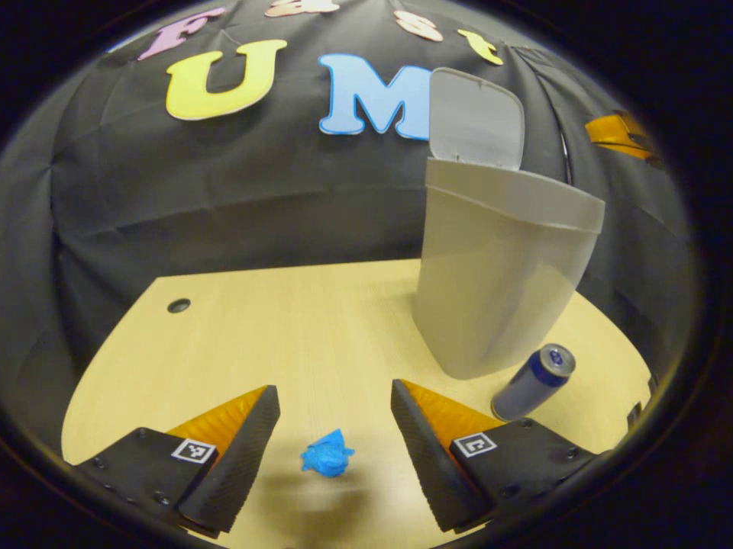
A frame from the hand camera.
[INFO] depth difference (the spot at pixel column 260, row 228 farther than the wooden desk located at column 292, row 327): 20.3 cm
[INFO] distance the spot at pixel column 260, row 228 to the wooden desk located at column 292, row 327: 34.8 cm
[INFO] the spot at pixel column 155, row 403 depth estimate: 18.7 cm
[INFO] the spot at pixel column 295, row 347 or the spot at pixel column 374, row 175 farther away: the spot at pixel column 374, row 175
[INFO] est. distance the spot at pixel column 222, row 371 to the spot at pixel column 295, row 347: 11.6 cm
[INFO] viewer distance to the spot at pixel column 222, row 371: 27.2 cm
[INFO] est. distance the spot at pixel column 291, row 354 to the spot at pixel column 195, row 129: 64.7 cm
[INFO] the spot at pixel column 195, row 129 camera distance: 40.2 cm
